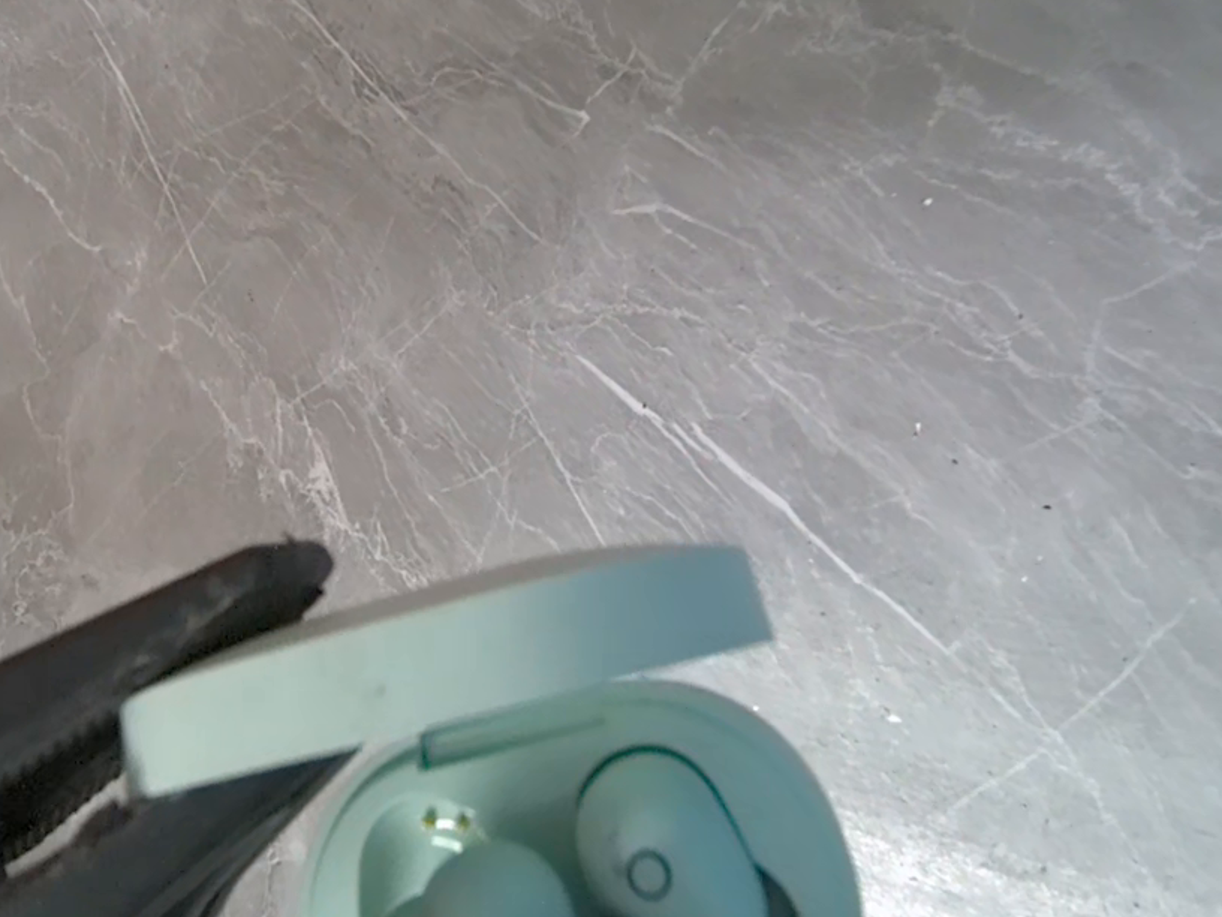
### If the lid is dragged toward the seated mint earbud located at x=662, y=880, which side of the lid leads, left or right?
right

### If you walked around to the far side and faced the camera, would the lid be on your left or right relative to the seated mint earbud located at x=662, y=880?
right

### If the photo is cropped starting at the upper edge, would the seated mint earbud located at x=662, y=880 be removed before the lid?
no

